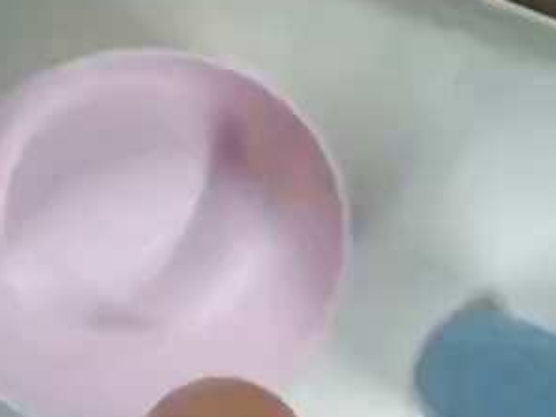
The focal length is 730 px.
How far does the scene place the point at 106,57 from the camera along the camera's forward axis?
0.699 feet

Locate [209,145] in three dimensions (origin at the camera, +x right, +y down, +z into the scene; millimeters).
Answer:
(-21, -19, 227)

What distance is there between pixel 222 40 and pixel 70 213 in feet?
0.242

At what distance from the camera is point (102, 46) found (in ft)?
0.746

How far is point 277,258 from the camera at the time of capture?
0.808 feet

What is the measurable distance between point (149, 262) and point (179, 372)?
4.0 cm

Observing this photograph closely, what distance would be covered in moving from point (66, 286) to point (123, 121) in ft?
0.178

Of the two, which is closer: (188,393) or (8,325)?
(188,393)

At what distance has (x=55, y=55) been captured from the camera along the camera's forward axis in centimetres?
22.4

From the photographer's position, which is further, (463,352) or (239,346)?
(463,352)

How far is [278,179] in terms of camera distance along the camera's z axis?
23.5 centimetres

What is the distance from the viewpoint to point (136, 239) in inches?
9.13

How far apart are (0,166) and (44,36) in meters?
0.043

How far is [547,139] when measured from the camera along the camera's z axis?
0.294 meters

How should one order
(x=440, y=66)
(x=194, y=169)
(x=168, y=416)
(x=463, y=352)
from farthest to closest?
(x=463, y=352) → (x=440, y=66) → (x=194, y=169) → (x=168, y=416)

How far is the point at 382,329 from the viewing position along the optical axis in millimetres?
297

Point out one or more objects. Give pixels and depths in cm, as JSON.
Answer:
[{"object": "pink bowl", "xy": [136, 260], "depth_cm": 23.4}, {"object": "tray", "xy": [545, 158], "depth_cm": 29.6}]

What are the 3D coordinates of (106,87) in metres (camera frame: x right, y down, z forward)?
(-0.050, -0.035, 0.213)
